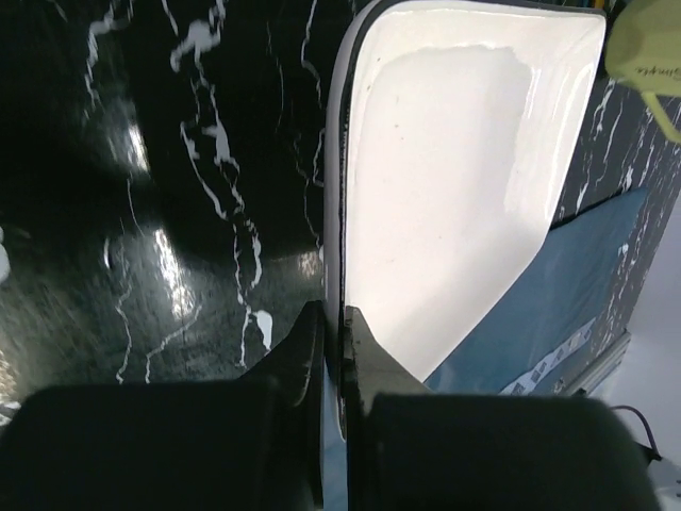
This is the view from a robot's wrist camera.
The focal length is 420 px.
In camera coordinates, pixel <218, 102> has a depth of 0.167 m.
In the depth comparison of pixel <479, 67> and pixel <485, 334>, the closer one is pixel <479, 67>.
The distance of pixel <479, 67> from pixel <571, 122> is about 0.127 m.
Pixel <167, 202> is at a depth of 0.169 m.
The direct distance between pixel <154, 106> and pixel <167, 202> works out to 0.037 m.
